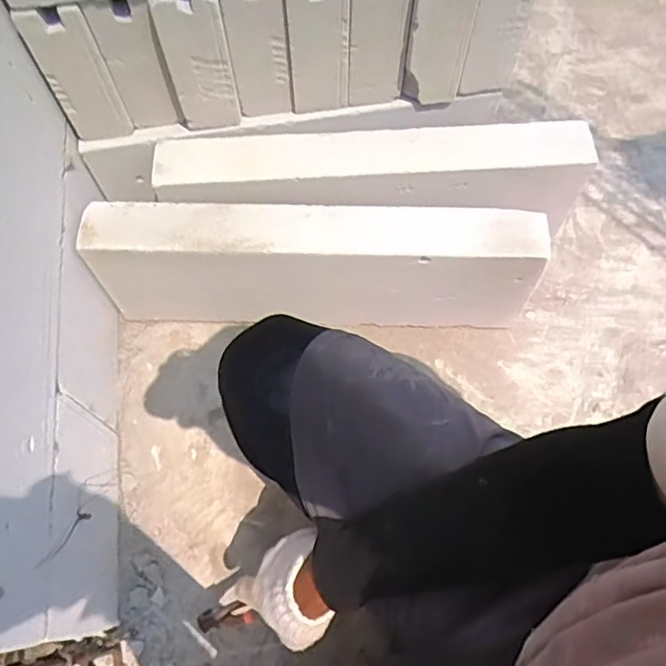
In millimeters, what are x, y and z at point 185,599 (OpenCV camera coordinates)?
(-189, 341, 765)

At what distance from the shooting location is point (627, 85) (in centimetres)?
110.0

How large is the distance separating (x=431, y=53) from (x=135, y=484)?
676mm

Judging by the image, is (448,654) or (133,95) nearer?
(448,654)

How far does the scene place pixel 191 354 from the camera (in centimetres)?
88.3

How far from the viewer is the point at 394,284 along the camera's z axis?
2.618ft

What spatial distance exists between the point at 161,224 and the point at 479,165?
41.3 centimetres

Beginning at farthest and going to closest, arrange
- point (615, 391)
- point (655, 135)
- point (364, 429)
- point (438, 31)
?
1. point (655, 135)
2. point (615, 391)
3. point (438, 31)
4. point (364, 429)

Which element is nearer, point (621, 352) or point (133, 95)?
point (133, 95)

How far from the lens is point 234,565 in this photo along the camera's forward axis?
2.567ft

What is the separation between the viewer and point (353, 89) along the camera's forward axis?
30.42 inches

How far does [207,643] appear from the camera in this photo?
0.747 m

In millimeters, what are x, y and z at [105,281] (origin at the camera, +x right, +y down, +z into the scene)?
(-303, -68, 795)

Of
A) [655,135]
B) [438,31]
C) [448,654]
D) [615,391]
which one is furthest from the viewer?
[655,135]

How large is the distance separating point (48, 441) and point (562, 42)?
3.616 feet

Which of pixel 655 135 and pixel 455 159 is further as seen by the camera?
pixel 655 135

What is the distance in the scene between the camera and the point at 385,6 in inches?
26.34

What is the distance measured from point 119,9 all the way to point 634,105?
895mm

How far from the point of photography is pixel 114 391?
84.2 centimetres

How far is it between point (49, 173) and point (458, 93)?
0.523 metres

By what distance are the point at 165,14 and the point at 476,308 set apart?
537mm

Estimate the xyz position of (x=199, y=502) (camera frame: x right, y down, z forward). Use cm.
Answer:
(-18.0, 22.9, 80.7)

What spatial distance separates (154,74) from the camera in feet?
2.370
